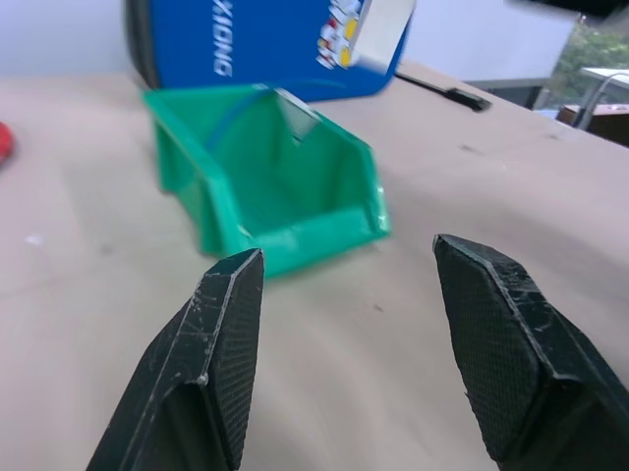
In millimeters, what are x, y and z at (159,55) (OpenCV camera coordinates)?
(-165, -195, 410)

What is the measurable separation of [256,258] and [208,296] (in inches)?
0.85

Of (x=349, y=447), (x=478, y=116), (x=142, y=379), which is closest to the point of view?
(x=142, y=379)

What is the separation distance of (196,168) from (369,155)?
11.6 cm

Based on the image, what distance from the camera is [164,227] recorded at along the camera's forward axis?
28.2 cm

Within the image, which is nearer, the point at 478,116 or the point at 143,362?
the point at 143,362

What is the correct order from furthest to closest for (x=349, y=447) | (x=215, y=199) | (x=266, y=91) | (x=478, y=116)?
(x=478, y=116)
(x=266, y=91)
(x=215, y=199)
(x=349, y=447)

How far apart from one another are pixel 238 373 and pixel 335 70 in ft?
1.655

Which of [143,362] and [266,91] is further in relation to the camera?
[266,91]

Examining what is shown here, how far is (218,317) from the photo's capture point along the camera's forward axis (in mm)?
67

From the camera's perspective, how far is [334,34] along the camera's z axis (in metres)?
0.480

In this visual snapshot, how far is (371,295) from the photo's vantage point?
0.837 ft

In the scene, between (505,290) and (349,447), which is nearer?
(505,290)

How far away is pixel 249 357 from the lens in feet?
0.255

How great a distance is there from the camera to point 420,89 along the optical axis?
2.315ft

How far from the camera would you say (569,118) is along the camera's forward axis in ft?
3.622

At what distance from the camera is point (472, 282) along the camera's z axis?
8.0 cm

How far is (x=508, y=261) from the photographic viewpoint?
78 mm

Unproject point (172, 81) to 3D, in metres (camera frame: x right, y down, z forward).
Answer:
(-0.155, -0.170, 0.419)

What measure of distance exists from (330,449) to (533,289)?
0.134 metres

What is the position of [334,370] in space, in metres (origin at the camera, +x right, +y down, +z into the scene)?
(0.010, 0.070, 0.201)

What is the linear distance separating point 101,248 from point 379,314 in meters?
0.187

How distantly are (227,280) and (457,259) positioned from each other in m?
0.051
